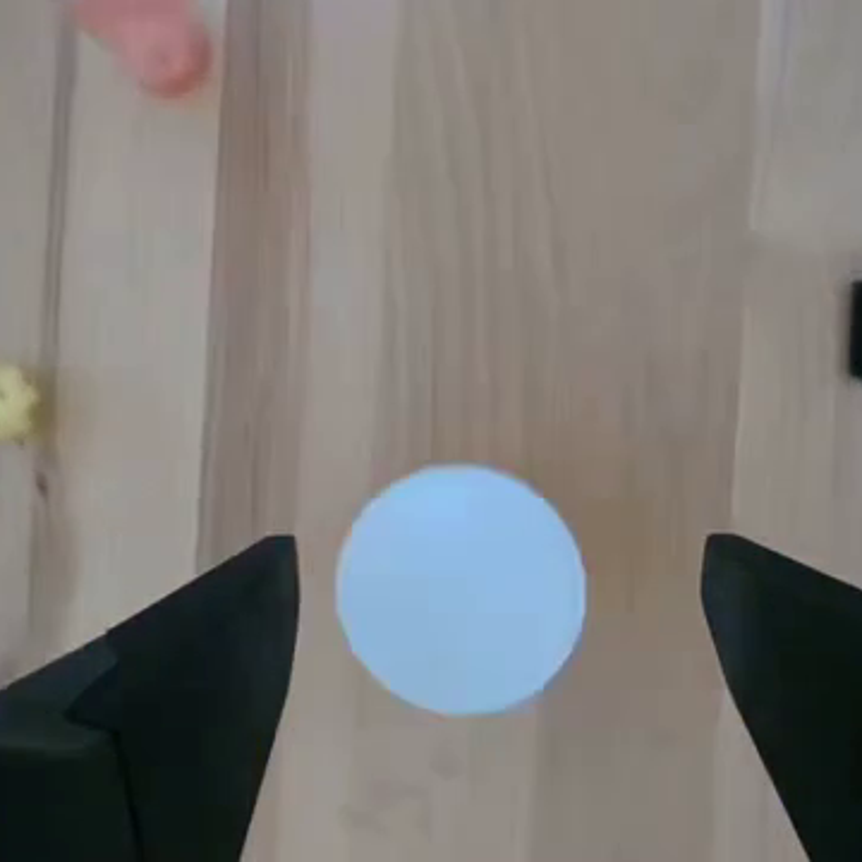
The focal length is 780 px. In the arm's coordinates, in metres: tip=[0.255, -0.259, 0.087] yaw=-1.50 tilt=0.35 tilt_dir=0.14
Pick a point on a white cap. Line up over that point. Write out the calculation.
White cap: at (458, 561)
Spot straight below the gripper: (496, 546)
Offset right in the picture ≈ -0.007 m
Offset up in the picture ≈ -0.003 m
Picture right, in the arm's axes = (cos(yaw), sin(yaw)) = (cos(-1.50), sin(-1.50)) = (0.071, -0.997)
Picture up, in the arm's axes = (-sin(yaw), cos(yaw)) = (0.997, 0.071)
Move = offset right × picture right + offset up × picture up = -0.007 × (0.071, -0.997) + (-0.003) × (0.997, 0.071) = (-0.003, 0.007) m
Goal = tip + move = (0.255, -0.259) + (-0.003, 0.007) = (0.252, -0.252) m
Distance to move = √((-0.003)² + 0.007²) = 0.008 m
Lined up before moving (within 0.02 m)? 0.008 < 0.02, so yes
